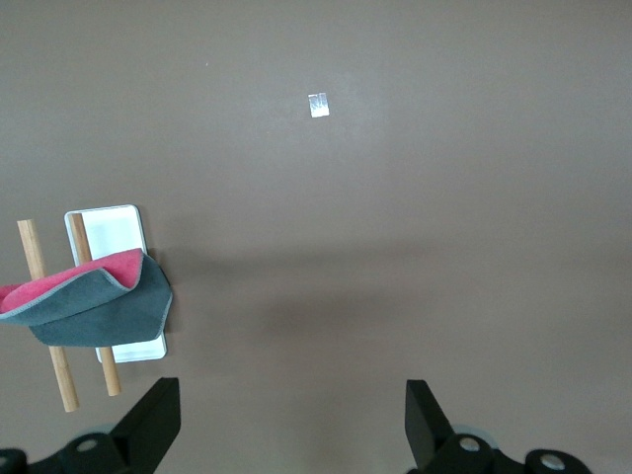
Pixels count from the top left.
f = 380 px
> Okay, the spot at (x=516, y=44) versus the spot at (x=356, y=407): which one's closer to the camera?
the spot at (x=516, y=44)
> Please tell me the depth of the spot at (x=464, y=97) as seen from the camera. No need to be exact.
52 cm
> what depth is the spot at (x=338, y=108) at
No need to be exact.
53 cm
> I'm checking: the spot at (x=237, y=156) further than 100 cm from the camera?
no
> From where this photo was taken, how far away is the spot at (x=146, y=350)? No need to be exact.
59 cm
> Estimate the distance from the camera to the spot at (x=502, y=115). No need to be exact.
53 cm
